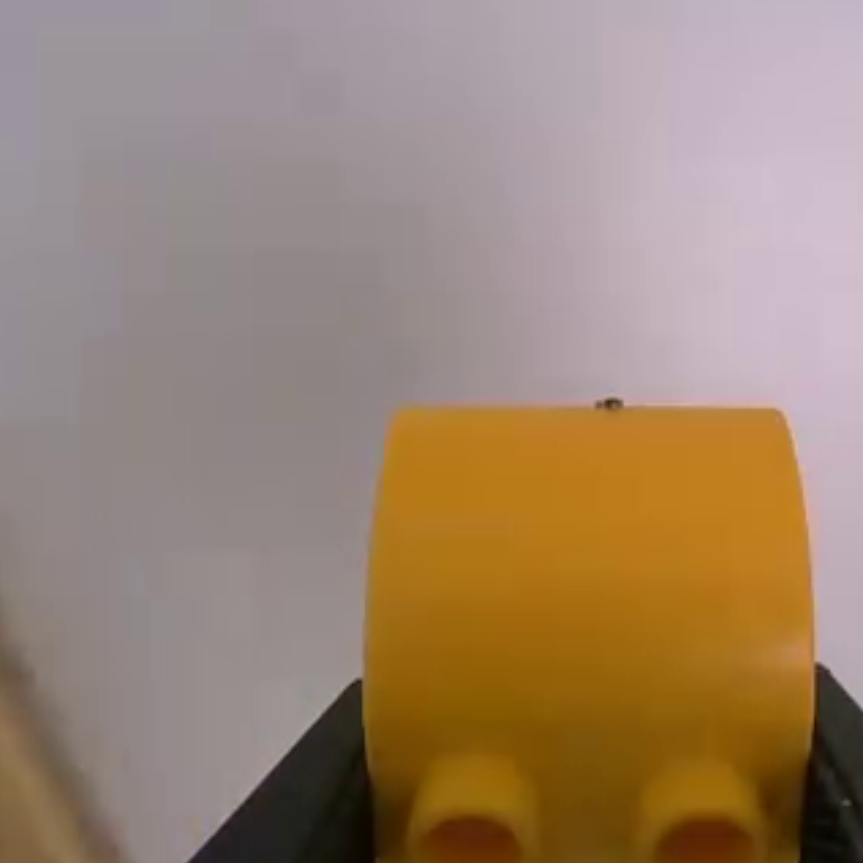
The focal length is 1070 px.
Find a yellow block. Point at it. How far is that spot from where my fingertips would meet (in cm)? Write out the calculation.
Where the fingertips would meet: pixel (586, 731), depth ≈ 9.5 cm
Yellow block: pixel (592, 613), depth ≈ 7.7 cm
Forward = object depth - fingertip depth = 7.7 - 9.5 = -1.8 cm
Right of the fingertips ≈ 0.0 cm
Down from the fingertips ≈ -1.5 cm
Total distance = sqrt(forward^2 + right^2 + down^2) = sqrt((-1.8)^2 + 0.0^2 + (-1.5)^2) = 2.3 cm
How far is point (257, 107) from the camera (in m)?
0.204
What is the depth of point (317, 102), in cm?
20.4
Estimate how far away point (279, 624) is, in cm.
21.7
